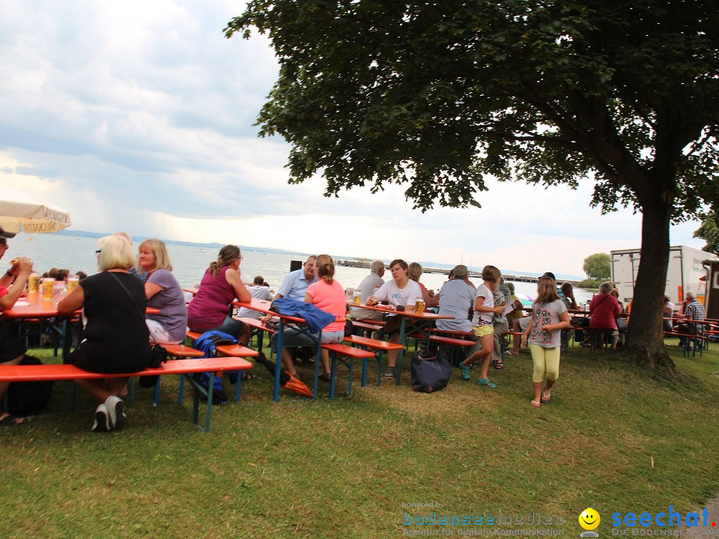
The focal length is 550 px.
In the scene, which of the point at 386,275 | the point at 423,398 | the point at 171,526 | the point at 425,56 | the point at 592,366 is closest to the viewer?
the point at 171,526

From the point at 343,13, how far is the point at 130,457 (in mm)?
7052

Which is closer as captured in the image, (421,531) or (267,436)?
(421,531)

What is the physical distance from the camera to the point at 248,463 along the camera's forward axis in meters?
3.81

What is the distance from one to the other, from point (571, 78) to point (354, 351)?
15.8ft

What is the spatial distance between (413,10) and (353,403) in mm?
5677

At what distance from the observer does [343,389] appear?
6306 mm

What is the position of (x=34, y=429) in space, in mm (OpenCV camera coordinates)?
(-2344, 1152, 3917)

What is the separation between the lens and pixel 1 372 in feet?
11.6

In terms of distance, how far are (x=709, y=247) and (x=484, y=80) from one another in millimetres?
25209

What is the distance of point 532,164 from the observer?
1291 cm

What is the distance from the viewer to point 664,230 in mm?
9540

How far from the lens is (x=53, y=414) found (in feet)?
14.1

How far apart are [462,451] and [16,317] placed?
12.4ft

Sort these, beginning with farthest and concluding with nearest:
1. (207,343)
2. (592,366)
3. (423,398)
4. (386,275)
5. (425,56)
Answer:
1. (386,275)
2. (592,366)
3. (425,56)
4. (423,398)
5. (207,343)

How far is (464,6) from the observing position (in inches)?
280

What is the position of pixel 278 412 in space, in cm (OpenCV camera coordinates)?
(-75, 133, 510)

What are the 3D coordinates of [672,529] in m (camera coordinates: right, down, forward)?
(2.05, 1.71, 3.65)

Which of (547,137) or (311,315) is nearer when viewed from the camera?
(311,315)

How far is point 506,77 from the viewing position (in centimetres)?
731

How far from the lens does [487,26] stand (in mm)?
6992

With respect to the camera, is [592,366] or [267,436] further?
[592,366]

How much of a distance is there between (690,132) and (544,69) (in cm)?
397
